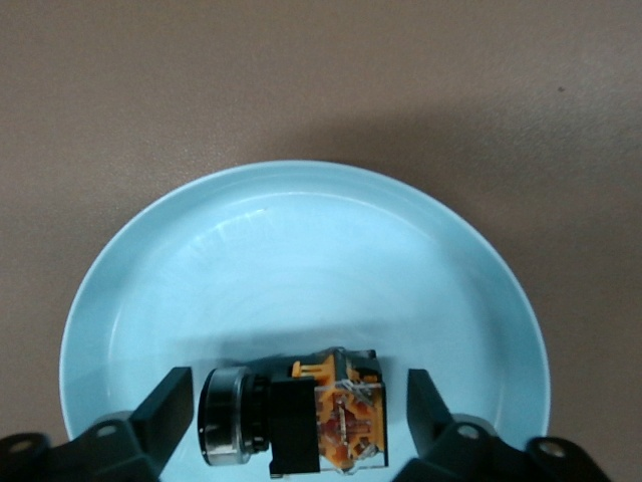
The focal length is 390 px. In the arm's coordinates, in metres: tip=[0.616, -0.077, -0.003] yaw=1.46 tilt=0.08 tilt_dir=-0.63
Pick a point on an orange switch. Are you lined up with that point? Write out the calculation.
Orange switch: pixel (331, 412)
Going straight down, the gripper lands at: (299, 392)
Offset right in the picture ~ 0.014 m
Offset up in the picture ~ 0.008 m, after correcting for the viewing angle (in raw pixels, the point is below the landing spot)
Picture right, in the arm's axes = (cos(yaw), sin(yaw)) = (cos(1.46), sin(1.46)) = (0.111, 0.994)
Picture up, in the arm's axes = (-sin(yaw), cos(yaw)) = (-0.994, 0.111)
Move = offset right * picture right + offset up * picture up = 0.014 * (0.111, 0.994) + 0.008 * (-0.994, 0.111) = (-0.006, 0.015) m
New position = tip + move = (0.616, -0.077) + (-0.006, 0.015) = (0.610, -0.062) m
Distance to move = sqrt((-0.006)**2 + 0.015**2) = 0.016 m
Lined up (within 0.02 m)? 0.016 < 0.02, so yes
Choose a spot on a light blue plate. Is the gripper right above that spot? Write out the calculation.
Light blue plate: pixel (302, 252)
Going straight down, the gripper lands at: (299, 392)
Offset right in the picture ~ 0.003 m
Offset up in the picture ~ 0.062 m
Picture right, in the arm's axes = (cos(yaw), sin(yaw)) = (cos(1.46), sin(1.46)) = (0.111, 0.994)
Picture up, in the arm's axes = (-sin(yaw), cos(yaw)) = (-0.994, 0.111)
Move = offset right * picture right + offset up * picture up = 0.003 * (0.111, 0.994) + 0.062 * (-0.994, 0.111) = (-0.061, 0.010) m
New position = tip + move = (0.616, -0.077) + (-0.061, 0.010) = (0.555, -0.067) m
Distance to move = sqrt((-0.061)**2 + 0.010**2) = 0.062 m
Lined up (within 0.02 m)? 0.062 >= 0.02, so no
